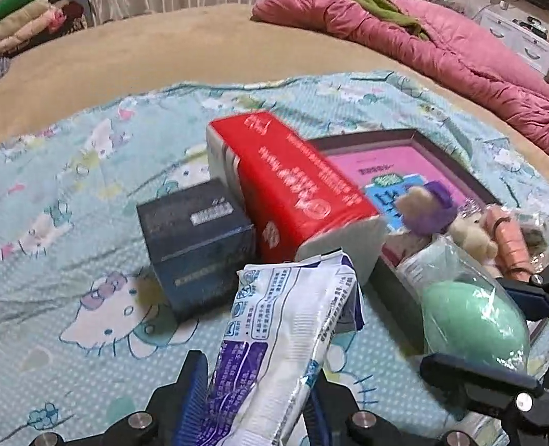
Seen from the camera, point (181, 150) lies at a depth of 39.7 cm.
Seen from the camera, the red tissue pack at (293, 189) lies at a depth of 21.4 cm.
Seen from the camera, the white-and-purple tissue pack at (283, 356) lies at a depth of 9.0 cm.
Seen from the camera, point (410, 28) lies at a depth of 88.0 cm.
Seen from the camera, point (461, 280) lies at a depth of 13.4 cm.
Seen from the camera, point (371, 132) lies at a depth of 40.0 cm.
